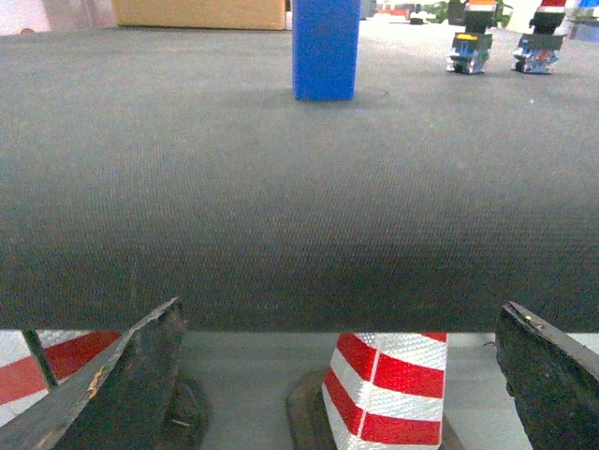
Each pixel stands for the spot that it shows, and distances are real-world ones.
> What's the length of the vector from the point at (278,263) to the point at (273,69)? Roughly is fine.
Approximately 32 centimeters.
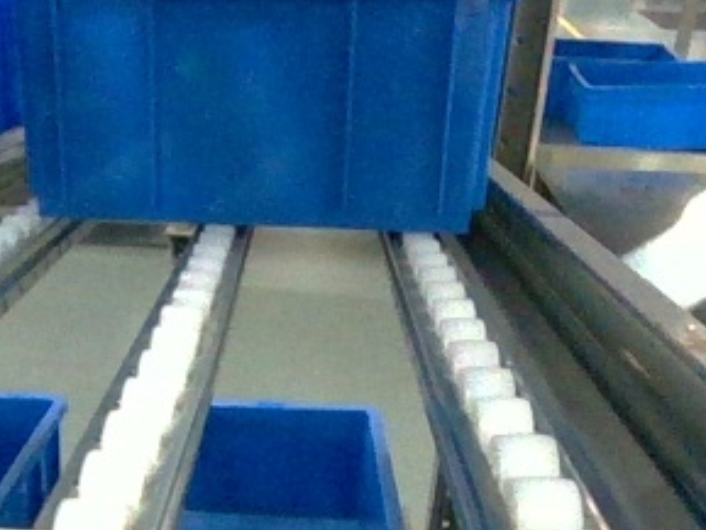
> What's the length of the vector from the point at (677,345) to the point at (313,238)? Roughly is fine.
Approximately 29 centimeters.
